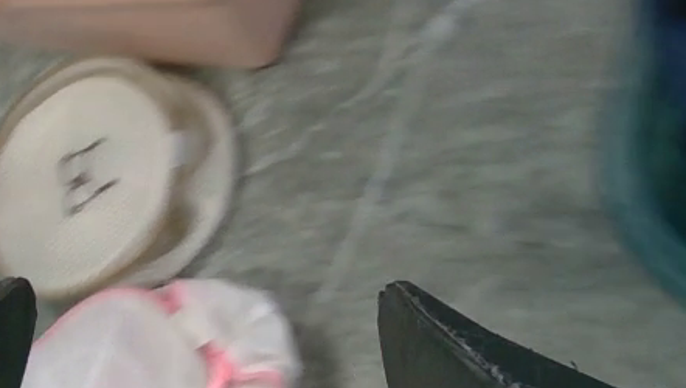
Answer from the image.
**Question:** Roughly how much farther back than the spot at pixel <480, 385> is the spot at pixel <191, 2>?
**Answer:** 0.290 metres

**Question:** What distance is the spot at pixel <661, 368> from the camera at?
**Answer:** 0.339 metres

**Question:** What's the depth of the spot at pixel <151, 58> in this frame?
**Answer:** 0.479 metres

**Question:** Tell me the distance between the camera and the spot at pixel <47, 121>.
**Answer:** 0.459 metres

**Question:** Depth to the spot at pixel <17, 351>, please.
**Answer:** 0.131 metres

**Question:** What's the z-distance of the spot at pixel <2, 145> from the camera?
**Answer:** 0.461 metres

